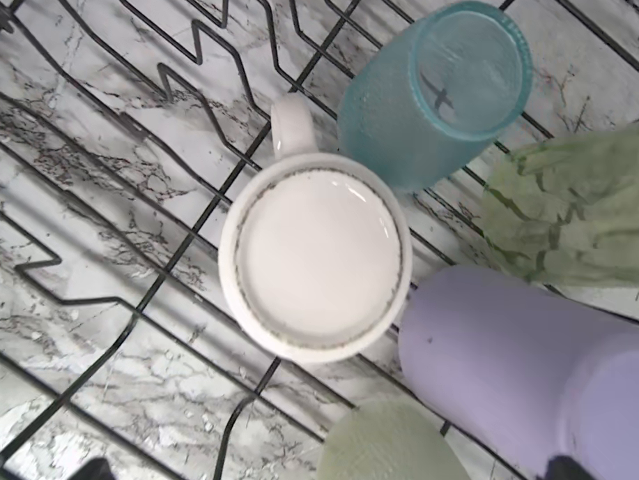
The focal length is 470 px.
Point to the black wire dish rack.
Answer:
(40, 36)

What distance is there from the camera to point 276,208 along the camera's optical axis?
191mm

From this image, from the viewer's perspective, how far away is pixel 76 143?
0.923 ft

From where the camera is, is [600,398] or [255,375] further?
[255,375]

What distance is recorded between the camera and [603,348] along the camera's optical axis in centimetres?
15.8

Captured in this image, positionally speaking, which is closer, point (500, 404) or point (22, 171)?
point (500, 404)

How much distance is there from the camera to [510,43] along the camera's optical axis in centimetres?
18.8

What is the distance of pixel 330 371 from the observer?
301 mm

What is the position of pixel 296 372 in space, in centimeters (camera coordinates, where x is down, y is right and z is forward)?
(7.7, -1.5, 29.8)

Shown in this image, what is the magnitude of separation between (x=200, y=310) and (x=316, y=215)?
13.1cm

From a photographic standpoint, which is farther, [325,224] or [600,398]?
[325,224]

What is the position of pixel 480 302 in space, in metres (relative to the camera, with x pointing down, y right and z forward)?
(0.028, 0.078, 0.224)

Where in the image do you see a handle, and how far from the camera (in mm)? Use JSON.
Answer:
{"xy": [293, 126], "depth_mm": 211}

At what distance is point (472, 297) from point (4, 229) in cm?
26.6

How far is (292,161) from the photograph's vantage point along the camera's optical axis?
0.637 ft

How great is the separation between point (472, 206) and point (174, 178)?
19.7 cm

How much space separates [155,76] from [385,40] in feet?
0.495

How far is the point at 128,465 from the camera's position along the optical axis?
28.5cm

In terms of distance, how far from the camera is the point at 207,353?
0.291 metres
